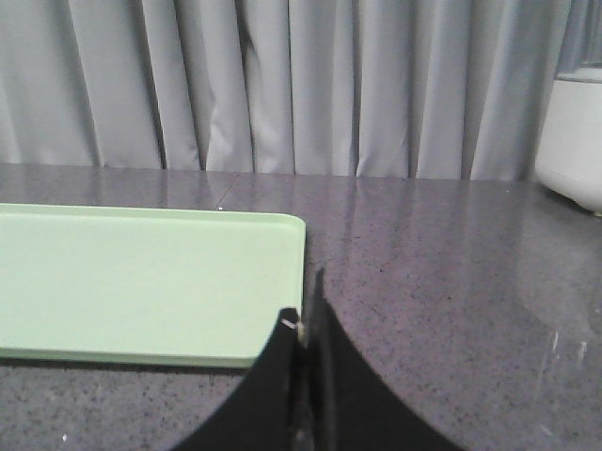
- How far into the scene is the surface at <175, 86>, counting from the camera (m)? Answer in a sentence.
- From the viewpoint of this photo, the surface at <175, 86> is 0.736 m away.
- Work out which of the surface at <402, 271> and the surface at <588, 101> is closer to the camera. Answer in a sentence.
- Between the surface at <588, 101> and the surface at <402, 271>, the nearer to the camera turns out to be the surface at <402, 271>.
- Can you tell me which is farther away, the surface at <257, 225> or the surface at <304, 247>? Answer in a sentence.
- Of the surface at <257, 225> and the surface at <304, 247>, the one with the larger depth is the surface at <257, 225>.
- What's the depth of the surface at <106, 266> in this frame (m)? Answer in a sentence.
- The camera is separated from the surface at <106, 266> by 0.409 m.
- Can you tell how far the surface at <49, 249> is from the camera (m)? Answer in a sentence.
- The depth of the surface at <49, 249> is 0.439 m.
